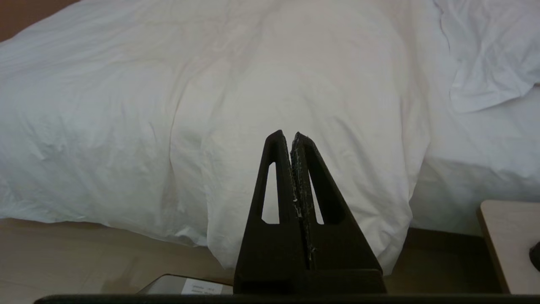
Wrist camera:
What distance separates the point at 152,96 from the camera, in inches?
25.1in
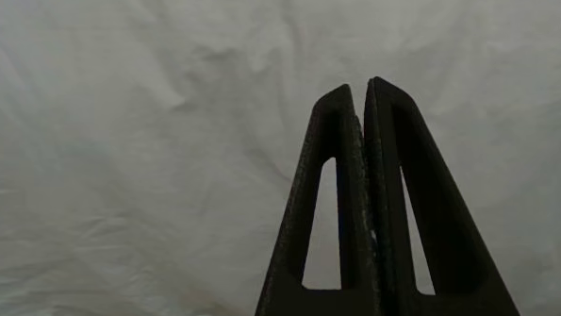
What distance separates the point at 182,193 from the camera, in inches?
20.4in
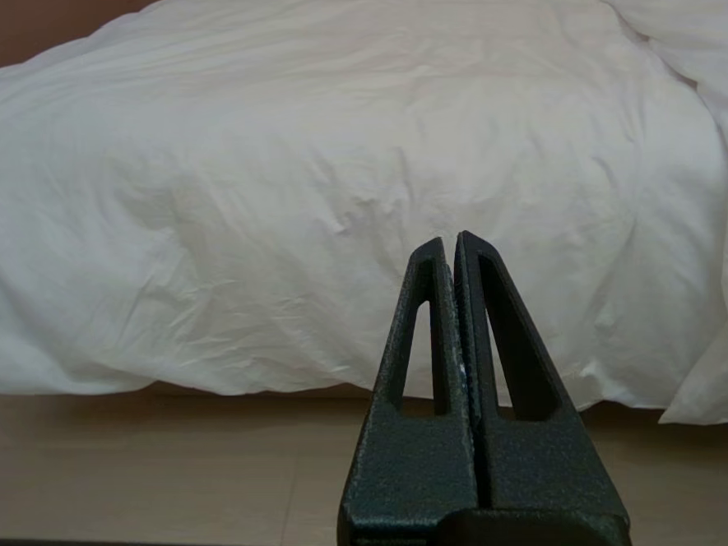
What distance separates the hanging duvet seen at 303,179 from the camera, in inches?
28.8in
